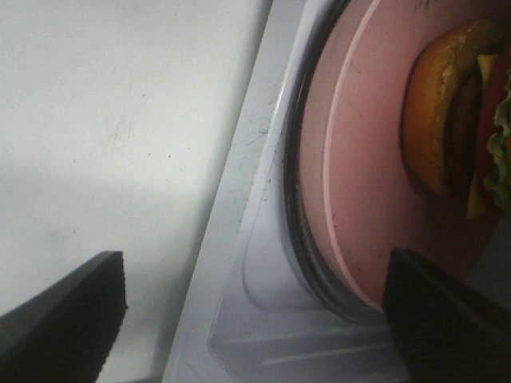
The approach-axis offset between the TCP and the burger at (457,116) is 11 centimetres.
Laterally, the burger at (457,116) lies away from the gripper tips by 11 centimetres to the right.
